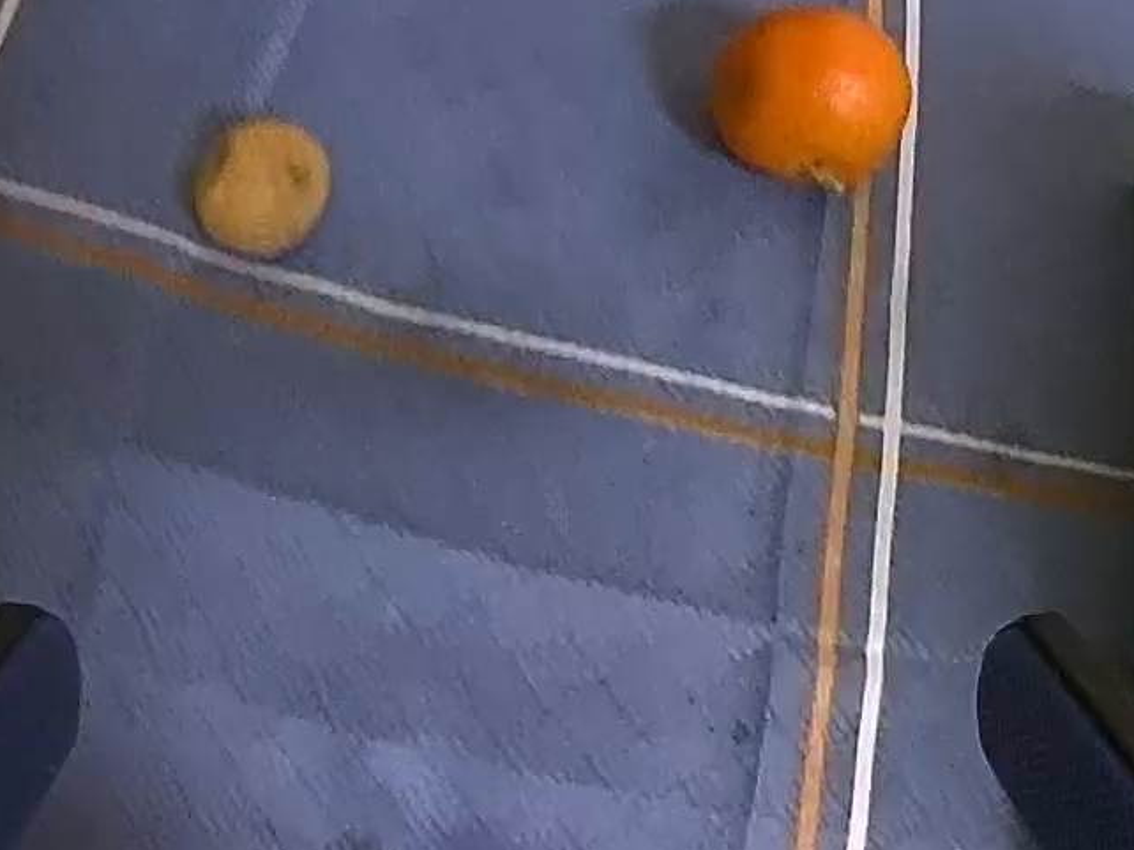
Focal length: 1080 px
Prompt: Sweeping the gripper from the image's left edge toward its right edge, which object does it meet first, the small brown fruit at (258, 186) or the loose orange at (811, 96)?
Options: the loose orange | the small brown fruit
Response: the small brown fruit

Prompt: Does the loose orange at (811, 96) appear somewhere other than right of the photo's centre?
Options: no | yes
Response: no

